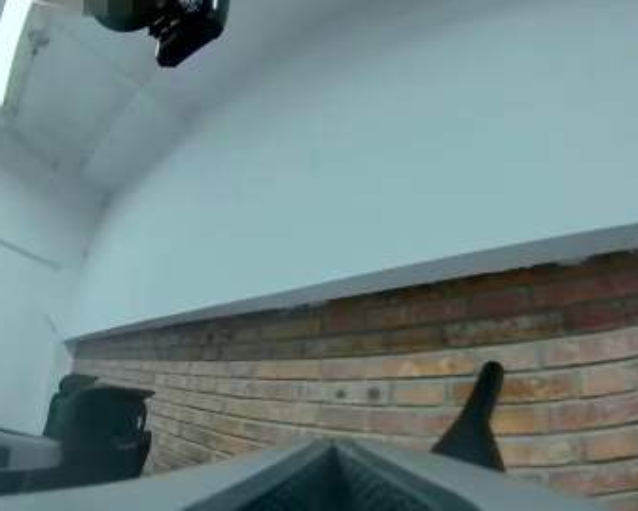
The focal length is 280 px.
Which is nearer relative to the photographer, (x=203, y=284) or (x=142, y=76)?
(x=203, y=284)

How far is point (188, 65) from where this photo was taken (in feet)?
6.009

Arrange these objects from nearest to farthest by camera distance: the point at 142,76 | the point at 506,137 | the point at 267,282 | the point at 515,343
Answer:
the point at 515,343 < the point at 506,137 < the point at 267,282 < the point at 142,76

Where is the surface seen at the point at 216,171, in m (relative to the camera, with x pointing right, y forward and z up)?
(-0.471, 1.280, 0.396)

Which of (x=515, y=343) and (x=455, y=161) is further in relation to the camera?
(x=455, y=161)

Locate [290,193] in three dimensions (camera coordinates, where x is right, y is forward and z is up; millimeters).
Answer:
(-84, 847, 184)

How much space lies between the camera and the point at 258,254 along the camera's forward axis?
808mm

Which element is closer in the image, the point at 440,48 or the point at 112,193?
the point at 440,48

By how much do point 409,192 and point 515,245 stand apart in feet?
0.820

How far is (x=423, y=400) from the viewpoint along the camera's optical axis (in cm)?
51.2

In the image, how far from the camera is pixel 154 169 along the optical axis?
2192mm

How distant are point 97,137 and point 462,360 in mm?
3373

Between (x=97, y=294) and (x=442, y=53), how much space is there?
2.440 meters

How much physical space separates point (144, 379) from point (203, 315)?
64.4cm

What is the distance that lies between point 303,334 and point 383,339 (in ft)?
0.782

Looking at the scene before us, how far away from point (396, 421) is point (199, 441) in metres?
0.699

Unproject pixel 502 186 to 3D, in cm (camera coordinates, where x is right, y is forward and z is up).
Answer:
(34.5, 48.2, 14.0)

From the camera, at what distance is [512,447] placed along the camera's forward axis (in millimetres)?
378

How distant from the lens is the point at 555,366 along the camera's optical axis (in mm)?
403

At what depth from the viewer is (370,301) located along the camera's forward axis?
69.3 centimetres

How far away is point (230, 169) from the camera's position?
1.193 metres

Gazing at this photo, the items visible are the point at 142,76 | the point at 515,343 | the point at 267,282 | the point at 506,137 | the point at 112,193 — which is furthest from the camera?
the point at 112,193

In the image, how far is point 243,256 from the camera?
0.846 meters
